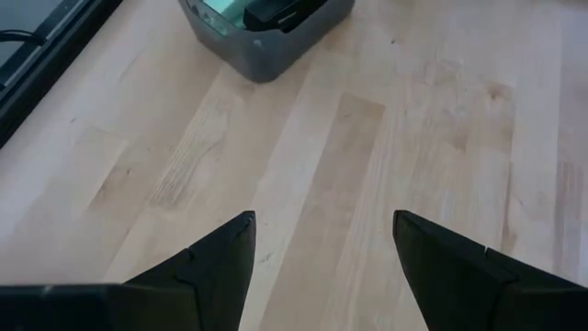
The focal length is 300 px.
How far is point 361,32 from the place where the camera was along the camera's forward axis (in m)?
0.361

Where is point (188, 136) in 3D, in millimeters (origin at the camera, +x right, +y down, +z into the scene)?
(-110, -33, 304)

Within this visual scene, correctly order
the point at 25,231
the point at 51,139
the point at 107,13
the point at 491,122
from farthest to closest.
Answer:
1. the point at 107,13
2. the point at 491,122
3. the point at 51,139
4. the point at 25,231

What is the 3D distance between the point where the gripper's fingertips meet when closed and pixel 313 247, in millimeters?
168

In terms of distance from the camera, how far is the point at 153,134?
0.303 m

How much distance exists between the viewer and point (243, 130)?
308 mm

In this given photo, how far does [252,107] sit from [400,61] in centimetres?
18.2

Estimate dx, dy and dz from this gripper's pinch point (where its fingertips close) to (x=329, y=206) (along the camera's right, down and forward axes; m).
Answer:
(0.021, 0.017, 0.173)

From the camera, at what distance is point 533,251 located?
0.898 ft

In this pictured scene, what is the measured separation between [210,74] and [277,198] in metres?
0.161

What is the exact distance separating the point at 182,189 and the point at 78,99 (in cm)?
15.8

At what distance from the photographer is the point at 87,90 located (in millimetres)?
318

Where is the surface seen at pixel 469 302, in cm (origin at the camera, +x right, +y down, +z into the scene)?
(3.9, 3.0, 6.7)

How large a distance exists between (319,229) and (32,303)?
0.248 meters

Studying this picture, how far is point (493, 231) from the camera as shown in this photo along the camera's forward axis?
0.279 metres

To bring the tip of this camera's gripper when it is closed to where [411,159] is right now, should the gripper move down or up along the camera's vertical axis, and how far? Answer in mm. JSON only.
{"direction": "up", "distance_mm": 28}

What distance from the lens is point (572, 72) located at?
35.1cm

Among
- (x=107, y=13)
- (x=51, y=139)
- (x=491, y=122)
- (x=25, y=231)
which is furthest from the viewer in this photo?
(x=107, y=13)

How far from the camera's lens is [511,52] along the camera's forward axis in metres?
0.358

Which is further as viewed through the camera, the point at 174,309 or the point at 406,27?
the point at 406,27

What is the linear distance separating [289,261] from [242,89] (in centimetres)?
18.8

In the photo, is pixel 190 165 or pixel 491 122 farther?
pixel 491 122

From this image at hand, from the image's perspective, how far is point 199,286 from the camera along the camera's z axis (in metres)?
0.060

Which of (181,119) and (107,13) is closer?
(181,119)

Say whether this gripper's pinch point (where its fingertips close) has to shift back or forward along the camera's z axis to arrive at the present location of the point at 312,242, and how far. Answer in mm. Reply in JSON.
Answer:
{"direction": "forward", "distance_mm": 161}

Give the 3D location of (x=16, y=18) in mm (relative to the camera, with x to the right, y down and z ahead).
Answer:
(-336, -179, 354)

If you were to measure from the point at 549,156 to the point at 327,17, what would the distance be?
0.281m
